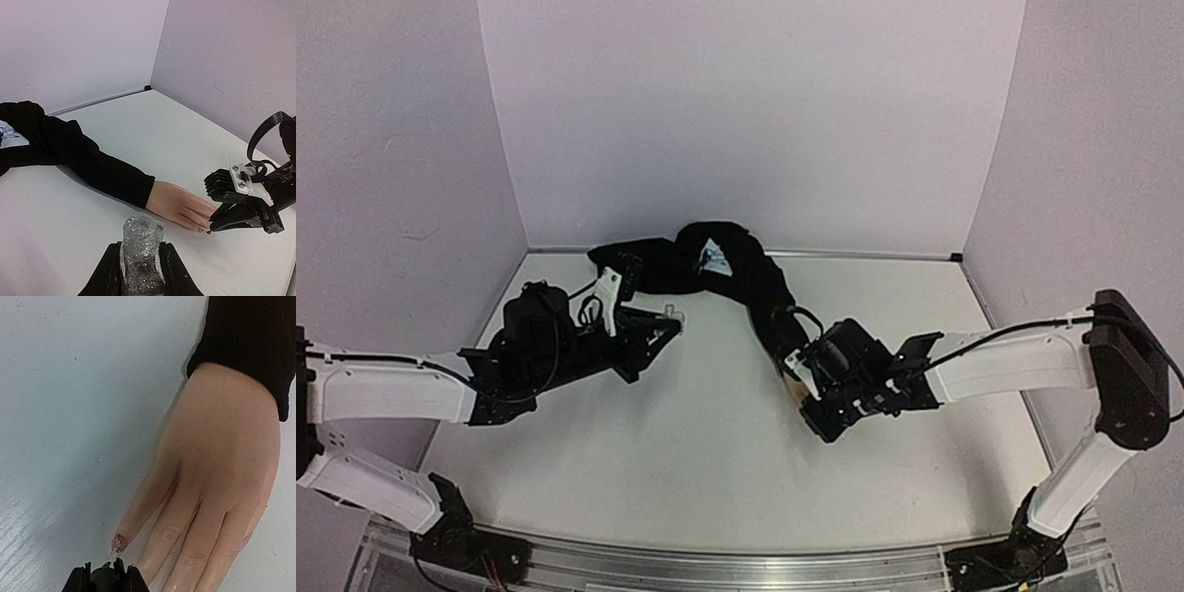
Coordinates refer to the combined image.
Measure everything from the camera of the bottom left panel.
**Question:** What's the depth of the surface at (163, 312) in this frame in centimeters? Roughly is fine.
**Answer:** ~18 cm

**Question:** What's the depth to the surface at (120, 412) in centimeters? Roughly is fine.
**Answer:** ~16 cm

**Question:** Need depth of the surface at (209, 375) from the camera. [centimeters] Roughly is fine.
**Answer:** ~14 cm

**Question:** For this image, determine the depth of the surface at (234, 325). [centimeters] Roughly is fine.
**Answer:** ~15 cm

